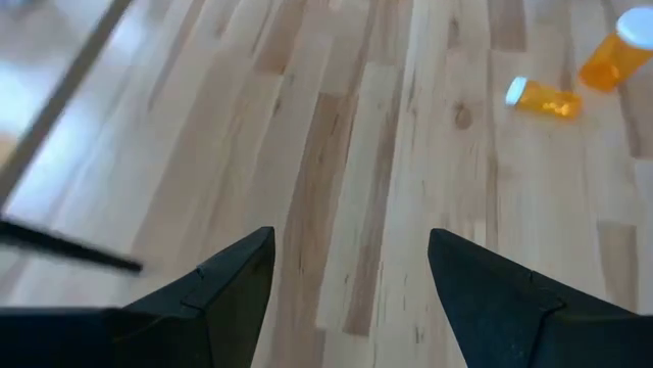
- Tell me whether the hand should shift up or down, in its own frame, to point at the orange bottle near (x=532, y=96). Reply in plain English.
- For pointing at the orange bottle near (x=532, y=96), the required vertical shift in the gripper's own frame is up.
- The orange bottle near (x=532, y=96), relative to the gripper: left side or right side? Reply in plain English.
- Measured against the claw, the orange bottle near (x=532, y=96) lies right.
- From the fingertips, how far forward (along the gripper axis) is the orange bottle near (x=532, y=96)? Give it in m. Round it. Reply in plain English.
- Ignoring sideways offset, the orange bottle near (x=532, y=96) is ahead of the fingertips along the approach axis by 0.25 meters.
